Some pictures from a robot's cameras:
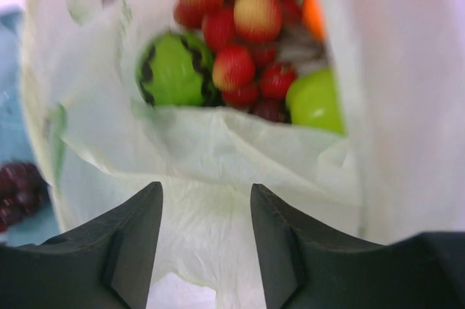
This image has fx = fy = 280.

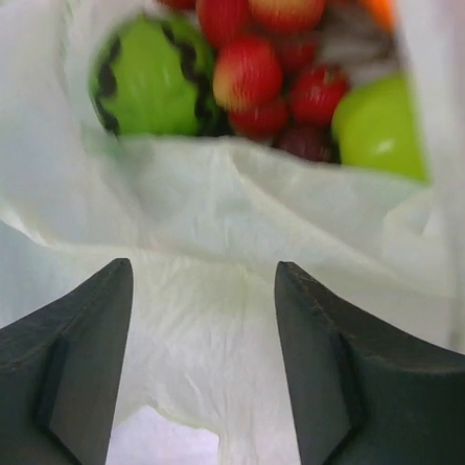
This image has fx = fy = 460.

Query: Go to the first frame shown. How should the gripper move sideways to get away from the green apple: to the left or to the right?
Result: left
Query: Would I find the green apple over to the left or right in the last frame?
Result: right
